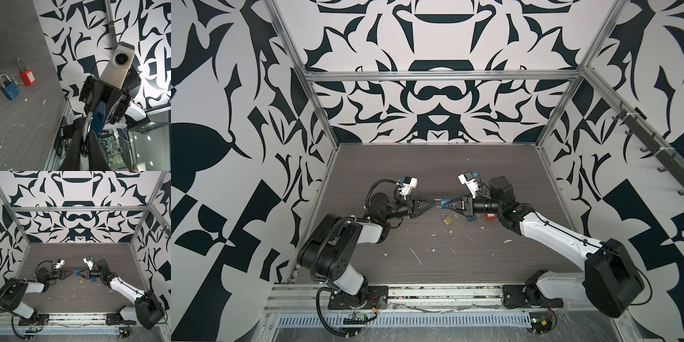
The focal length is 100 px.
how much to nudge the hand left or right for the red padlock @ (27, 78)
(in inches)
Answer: left by 7.1 inches
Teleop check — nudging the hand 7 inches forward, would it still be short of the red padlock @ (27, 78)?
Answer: yes
